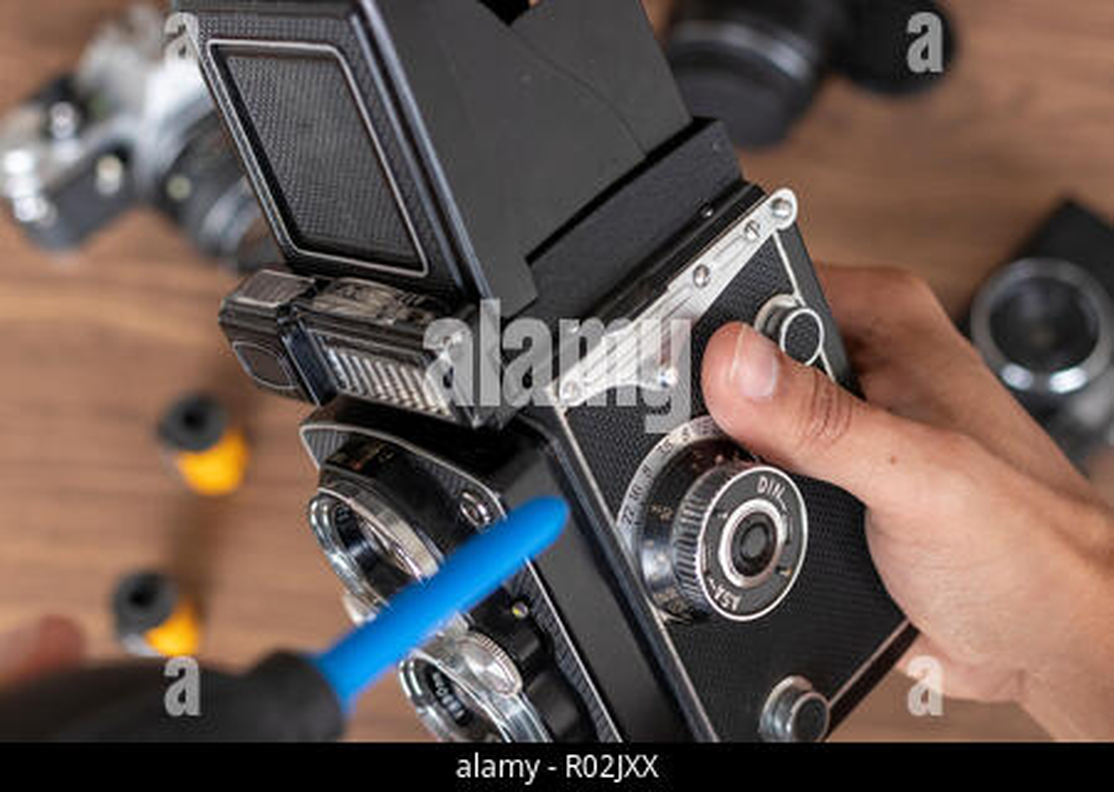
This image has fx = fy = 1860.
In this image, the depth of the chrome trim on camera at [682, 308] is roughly 46 centimetres.
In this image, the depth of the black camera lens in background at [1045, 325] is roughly 67 centimetres.
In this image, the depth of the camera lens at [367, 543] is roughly 48 centimetres.
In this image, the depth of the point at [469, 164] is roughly 42 centimetres.
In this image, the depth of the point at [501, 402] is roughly 43 centimetres.
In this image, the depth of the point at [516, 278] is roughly 43 centimetres.
